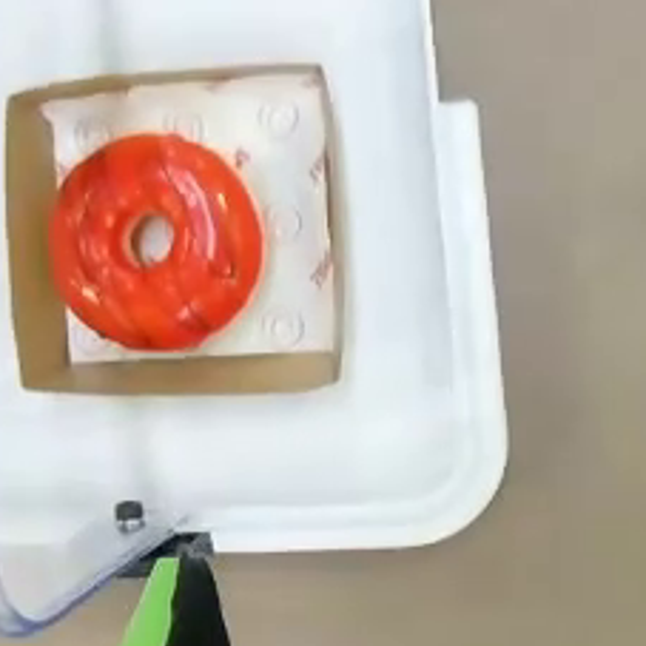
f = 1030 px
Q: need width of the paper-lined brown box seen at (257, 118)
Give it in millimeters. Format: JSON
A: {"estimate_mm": 143}
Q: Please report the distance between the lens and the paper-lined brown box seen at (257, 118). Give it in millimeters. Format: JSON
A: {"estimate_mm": 434}
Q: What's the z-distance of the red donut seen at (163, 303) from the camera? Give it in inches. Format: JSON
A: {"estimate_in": 16.1}
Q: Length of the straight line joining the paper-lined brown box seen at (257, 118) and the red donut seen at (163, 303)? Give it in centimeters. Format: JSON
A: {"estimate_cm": 8.9}
